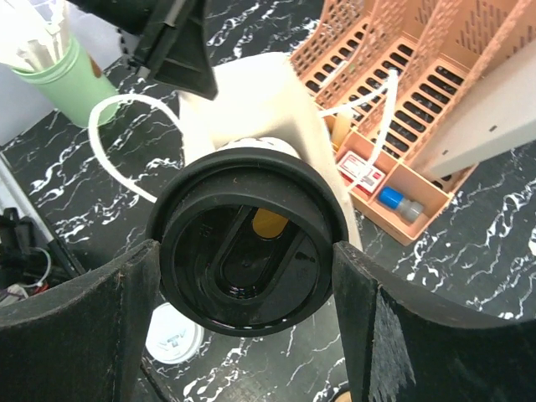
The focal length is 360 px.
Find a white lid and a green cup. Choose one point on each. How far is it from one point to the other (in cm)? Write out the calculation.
White lid: pixel (173, 339), depth ≈ 53.8 cm
Green cup: pixel (72, 83), depth ≈ 59.3 cm
Difference in the image plane ≈ 43.9 cm
Depth difference = 59.3 - 53.8 = 5.5 cm
Total distance = √(difference in the image plane² + depth difference²) = √(43.9² + 5.5²) = 44.2 cm
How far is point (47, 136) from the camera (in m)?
0.699
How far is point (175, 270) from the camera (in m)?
0.148
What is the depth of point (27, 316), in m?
0.070
